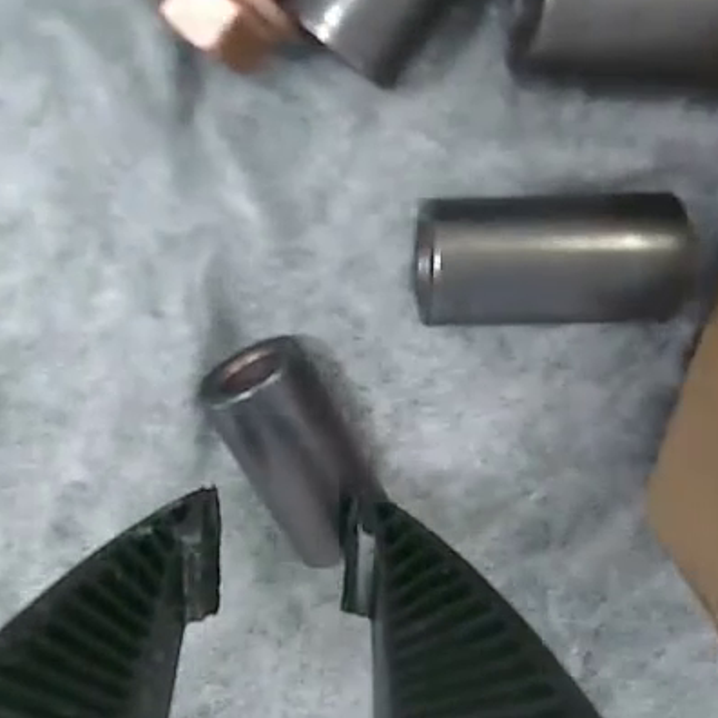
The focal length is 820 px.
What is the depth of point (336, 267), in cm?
13.8
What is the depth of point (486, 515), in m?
0.163
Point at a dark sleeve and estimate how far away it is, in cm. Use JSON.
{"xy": [271, 432], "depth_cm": 13.2}
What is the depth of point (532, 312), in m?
0.129
